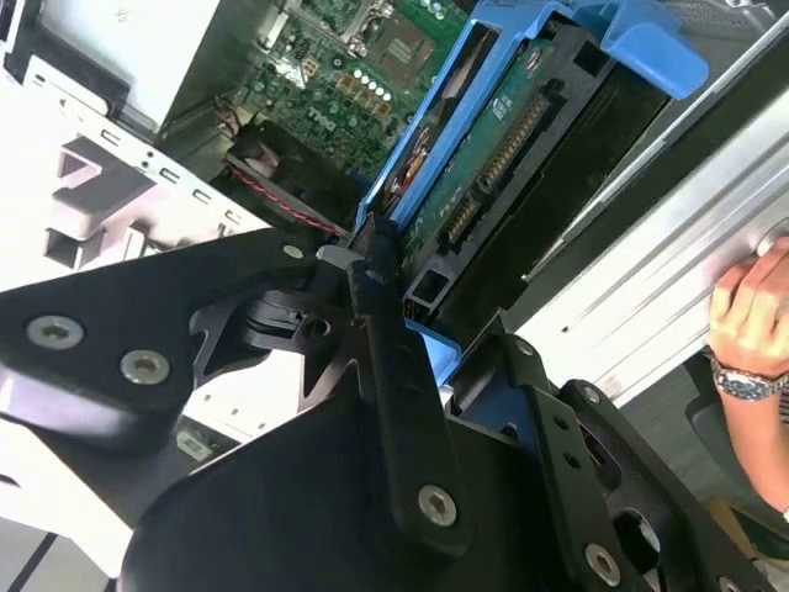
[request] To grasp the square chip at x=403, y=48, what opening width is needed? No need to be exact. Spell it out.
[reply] Four centimetres.
